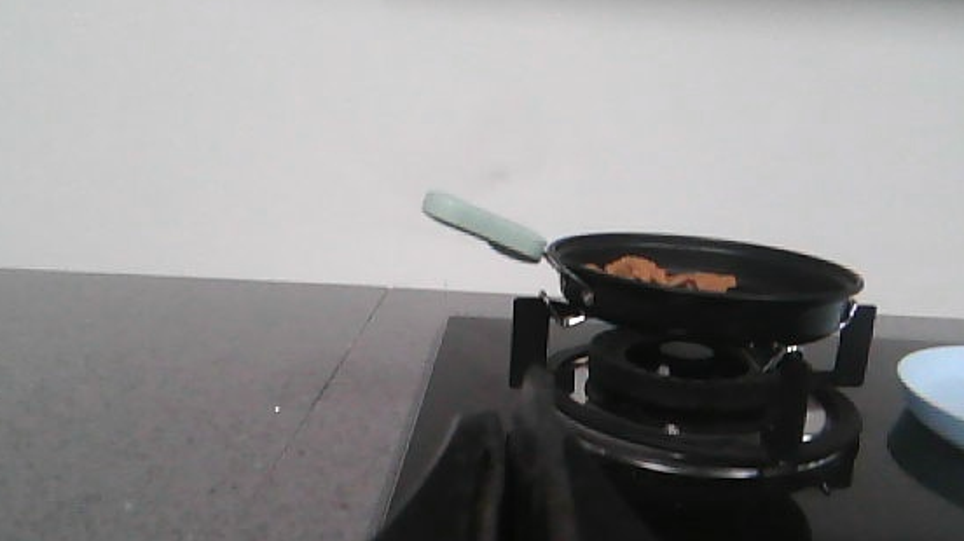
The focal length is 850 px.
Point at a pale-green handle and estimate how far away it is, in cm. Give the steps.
Location: (509, 236)
Opposite edges: (424, 197), (543, 252)
Span in the image = √((543 - 424)² + (252 - 197)²) = 131 px
Actual span ≈ 6.1 cm
Depth = focal length · actual span / span in the image = 850 · 6.1 / 131 = 39.6 cm
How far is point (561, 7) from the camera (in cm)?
69.5
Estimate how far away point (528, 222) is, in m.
0.74
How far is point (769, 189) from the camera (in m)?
0.73
